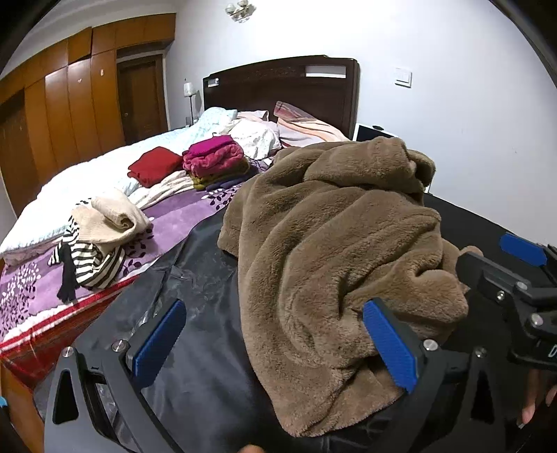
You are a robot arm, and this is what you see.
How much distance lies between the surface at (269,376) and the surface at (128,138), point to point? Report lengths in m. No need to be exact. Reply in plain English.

Roughly 4.19 metres in a straight line.

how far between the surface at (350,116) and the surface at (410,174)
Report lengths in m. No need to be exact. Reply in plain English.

Around 1.05 metres.

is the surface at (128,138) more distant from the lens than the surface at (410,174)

Yes.

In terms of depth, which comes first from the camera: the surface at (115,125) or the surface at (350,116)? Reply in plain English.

That's the surface at (350,116).

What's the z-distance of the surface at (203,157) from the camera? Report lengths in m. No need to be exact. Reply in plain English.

Somewhere near 0.83 metres.

